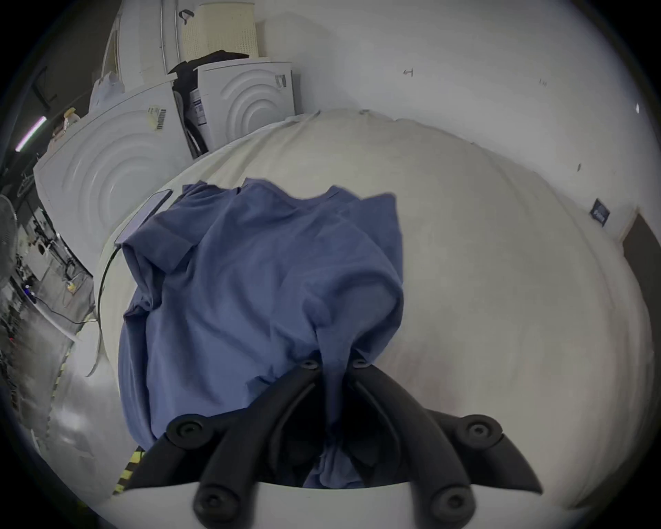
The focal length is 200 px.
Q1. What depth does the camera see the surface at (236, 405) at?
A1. 0.108 meters

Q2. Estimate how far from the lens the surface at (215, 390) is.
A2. 0.114 meters

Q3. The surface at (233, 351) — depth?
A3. 0.130 meters

